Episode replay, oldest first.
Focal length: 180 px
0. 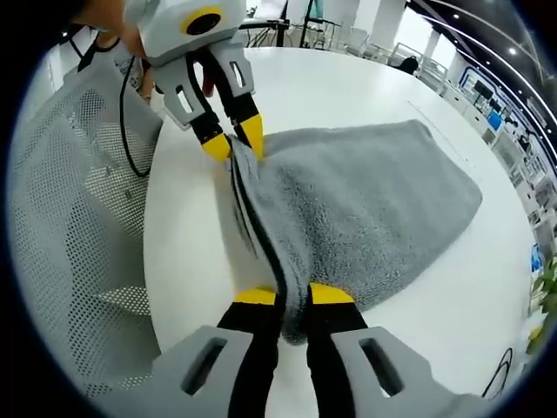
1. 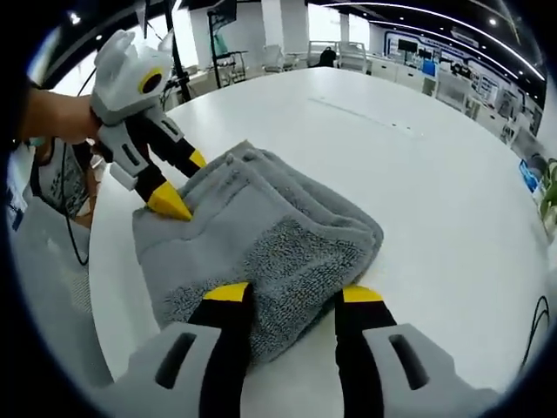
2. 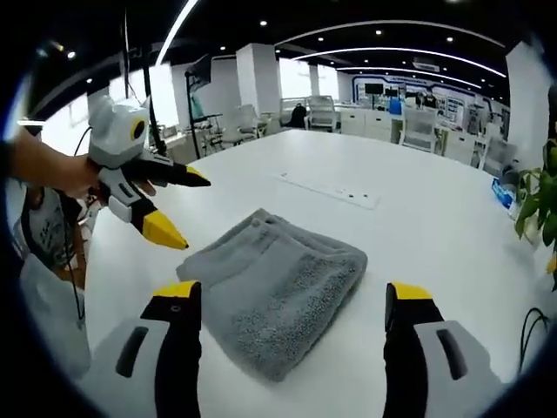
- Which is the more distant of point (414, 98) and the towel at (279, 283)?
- Point (414, 98)
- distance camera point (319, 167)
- 53.2 centimeters
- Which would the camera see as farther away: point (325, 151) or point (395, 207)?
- Point (325, 151)
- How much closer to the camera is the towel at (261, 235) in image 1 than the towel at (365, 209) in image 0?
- 2.6 centimeters
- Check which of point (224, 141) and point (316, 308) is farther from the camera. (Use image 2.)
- Point (224, 141)
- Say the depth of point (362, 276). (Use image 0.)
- 12.0 centimeters
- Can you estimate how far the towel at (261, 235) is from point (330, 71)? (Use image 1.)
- 96.8 centimeters
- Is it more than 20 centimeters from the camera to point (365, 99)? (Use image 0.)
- Yes
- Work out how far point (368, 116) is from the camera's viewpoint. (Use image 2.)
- 219.7 centimeters
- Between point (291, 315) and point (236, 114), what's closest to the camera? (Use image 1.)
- Point (291, 315)
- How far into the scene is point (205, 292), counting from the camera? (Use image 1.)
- 10.5 centimeters
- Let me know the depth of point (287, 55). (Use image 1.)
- 282.0 centimeters
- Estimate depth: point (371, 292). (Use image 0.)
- 11.5 centimeters
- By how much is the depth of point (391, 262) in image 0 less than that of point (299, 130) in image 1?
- 17.0 centimeters
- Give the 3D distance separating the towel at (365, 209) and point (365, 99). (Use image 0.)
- 28.2 centimeters
